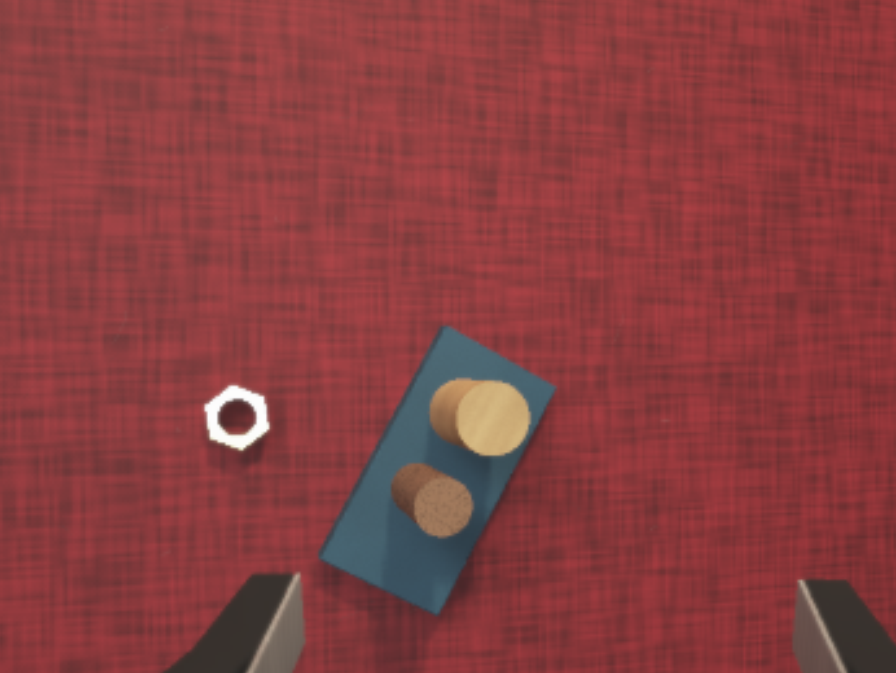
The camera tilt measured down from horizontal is 79 degrees.
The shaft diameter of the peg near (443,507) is 15 mm.
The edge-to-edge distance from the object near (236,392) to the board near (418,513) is 31 mm.
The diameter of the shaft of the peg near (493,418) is 20 mm.
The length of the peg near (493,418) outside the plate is 41 mm.
